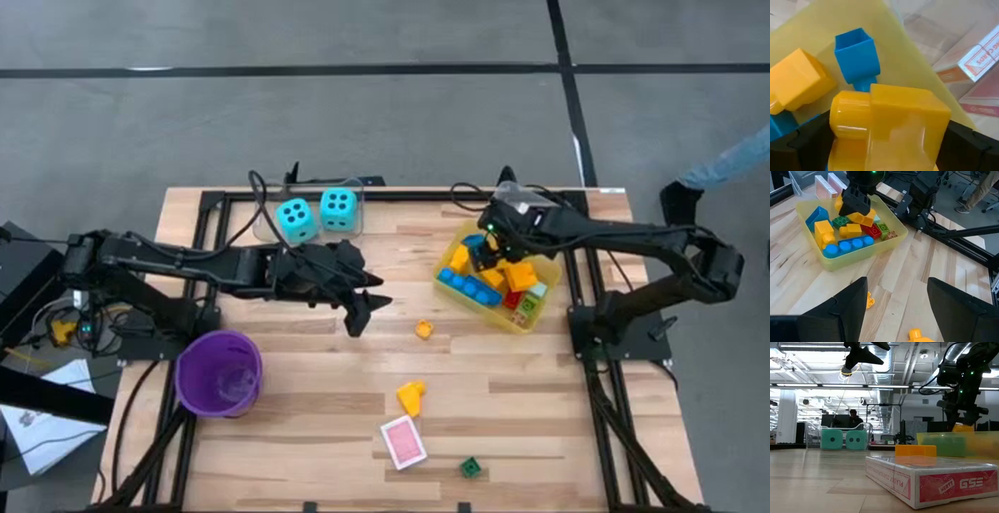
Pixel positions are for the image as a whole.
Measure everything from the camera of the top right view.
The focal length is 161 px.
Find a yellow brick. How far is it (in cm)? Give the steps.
Location: (889, 128)
Endpoints: (832, 130), (945, 130)
Size in the image = 945 − 832 = 113 px
Physical size ≈ 5.7 cm
Depth = focal length × physical size / size in the image = 161 × 5.7 / 113 = 8.1 cm
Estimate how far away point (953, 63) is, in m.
0.123
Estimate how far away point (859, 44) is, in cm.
12.3
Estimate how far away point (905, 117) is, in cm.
7.7
